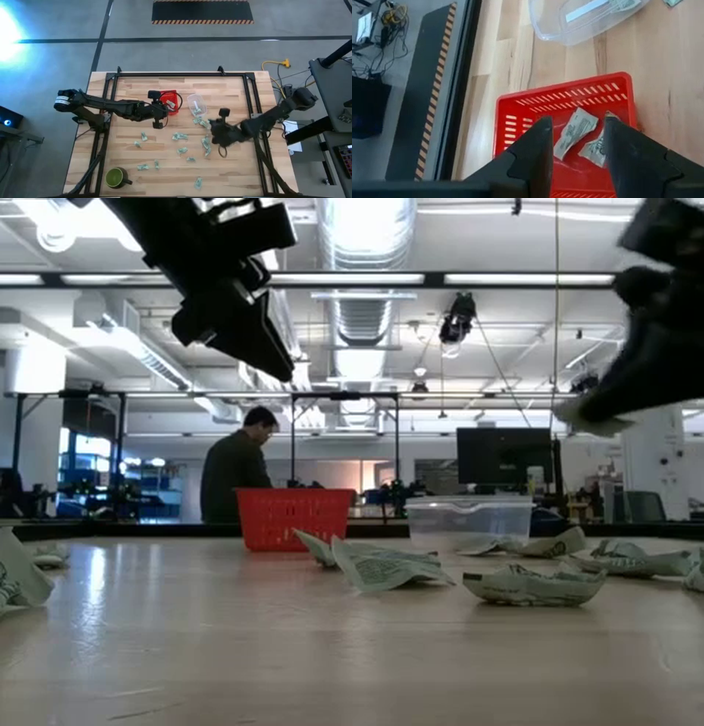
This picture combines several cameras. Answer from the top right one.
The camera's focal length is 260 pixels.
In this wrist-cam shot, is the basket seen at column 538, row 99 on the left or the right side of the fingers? Left.
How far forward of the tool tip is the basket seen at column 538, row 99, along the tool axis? About 15.8 cm.
